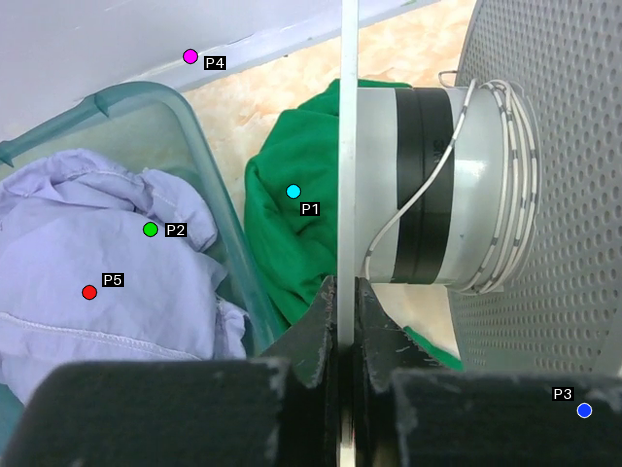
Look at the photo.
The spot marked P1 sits 32.0 centimeters from the camera.
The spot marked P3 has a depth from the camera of 3.0 centimeters.
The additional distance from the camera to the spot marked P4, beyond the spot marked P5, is 18.1 centimeters.
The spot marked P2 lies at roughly 34.7 centimeters from the camera.
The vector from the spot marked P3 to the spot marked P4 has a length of 53.2 centimeters.
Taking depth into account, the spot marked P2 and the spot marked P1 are 12.2 centimeters apart.
